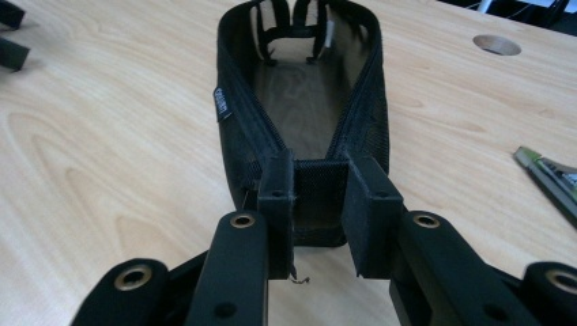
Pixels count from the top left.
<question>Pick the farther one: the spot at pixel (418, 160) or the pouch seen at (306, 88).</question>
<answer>pouch seen at (306, 88)</answer>
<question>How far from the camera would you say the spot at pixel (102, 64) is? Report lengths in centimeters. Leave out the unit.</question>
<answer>28.2</answer>
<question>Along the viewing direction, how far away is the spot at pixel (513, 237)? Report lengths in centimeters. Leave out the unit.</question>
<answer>17.2</answer>
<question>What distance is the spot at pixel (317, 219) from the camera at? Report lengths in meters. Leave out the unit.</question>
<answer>0.102</answer>
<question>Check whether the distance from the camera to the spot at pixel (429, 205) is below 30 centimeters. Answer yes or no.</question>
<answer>yes</answer>
